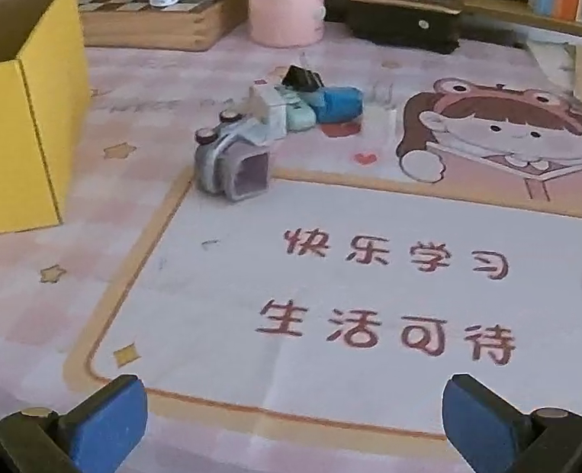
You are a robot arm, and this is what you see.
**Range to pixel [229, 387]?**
26.2 cm from the camera.

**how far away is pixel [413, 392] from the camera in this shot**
Somewhere near 25.9 cm.

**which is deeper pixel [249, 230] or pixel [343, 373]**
That would be pixel [249, 230].

